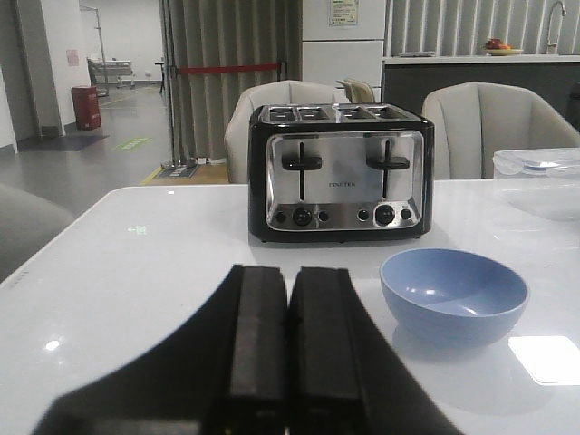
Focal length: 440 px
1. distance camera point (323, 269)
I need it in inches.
4.5 in
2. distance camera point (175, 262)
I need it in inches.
23.5 in
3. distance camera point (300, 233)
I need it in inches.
24.4 in
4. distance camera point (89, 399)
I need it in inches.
2.5 in
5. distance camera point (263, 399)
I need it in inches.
2.9 in
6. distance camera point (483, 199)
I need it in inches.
32.6 in
